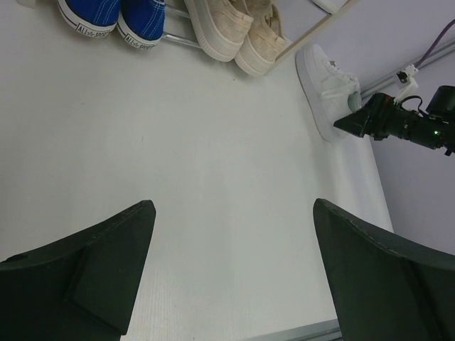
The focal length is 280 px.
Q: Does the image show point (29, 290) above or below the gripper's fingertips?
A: Below
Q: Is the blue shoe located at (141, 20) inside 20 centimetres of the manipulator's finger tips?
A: No
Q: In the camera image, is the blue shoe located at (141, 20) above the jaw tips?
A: Yes
